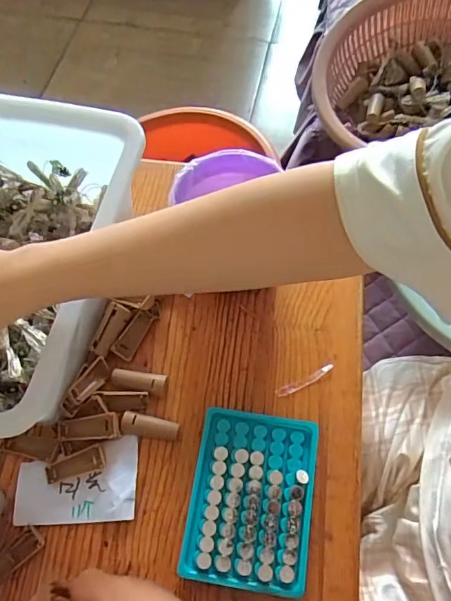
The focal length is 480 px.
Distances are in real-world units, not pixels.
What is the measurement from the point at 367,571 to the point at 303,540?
9.7 centimetres

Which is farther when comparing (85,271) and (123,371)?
(123,371)

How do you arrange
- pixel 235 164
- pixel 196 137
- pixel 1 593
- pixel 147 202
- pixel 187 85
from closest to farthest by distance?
pixel 1 593, pixel 235 164, pixel 147 202, pixel 196 137, pixel 187 85

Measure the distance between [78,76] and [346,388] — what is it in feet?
4.596

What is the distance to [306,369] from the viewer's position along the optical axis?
441mm

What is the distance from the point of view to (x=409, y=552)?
1.301 ft

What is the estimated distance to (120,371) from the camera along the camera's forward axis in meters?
0.431

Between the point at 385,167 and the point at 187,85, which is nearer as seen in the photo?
the point at 385,167

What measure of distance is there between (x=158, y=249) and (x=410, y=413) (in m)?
0.288

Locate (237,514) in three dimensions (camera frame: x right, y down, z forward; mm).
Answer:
(9, 169, 366)

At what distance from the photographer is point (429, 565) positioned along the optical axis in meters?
0.371

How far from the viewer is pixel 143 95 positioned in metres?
1.520

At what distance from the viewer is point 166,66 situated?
1436mm

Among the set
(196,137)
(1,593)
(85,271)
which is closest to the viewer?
(85,271)

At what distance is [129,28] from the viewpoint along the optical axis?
4.842ft

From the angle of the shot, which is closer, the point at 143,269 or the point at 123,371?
the point at 143,269

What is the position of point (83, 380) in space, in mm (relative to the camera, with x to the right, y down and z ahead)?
(-126, 72, 420)

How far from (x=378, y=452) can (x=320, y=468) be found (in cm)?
6.7

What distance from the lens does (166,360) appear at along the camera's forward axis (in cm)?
44.3

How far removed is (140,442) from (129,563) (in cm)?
9.5

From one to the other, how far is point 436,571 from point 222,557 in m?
0.170

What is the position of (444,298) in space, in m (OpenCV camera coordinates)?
(0.140, -0.001, 0.308)

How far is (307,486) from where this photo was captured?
373 millimetres
